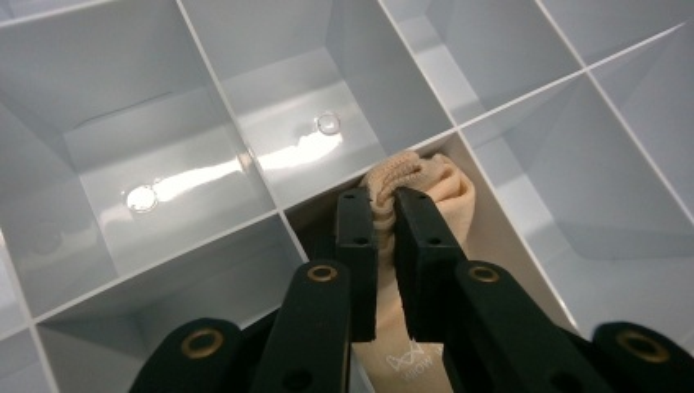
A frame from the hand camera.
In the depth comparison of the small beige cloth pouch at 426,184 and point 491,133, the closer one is the small beige cloth pouch at 426,184.
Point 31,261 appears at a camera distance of 0.089m.
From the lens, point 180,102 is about 0.156m away.
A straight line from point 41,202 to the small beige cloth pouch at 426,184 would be 0.114m long.
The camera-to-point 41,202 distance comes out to 0.107m.
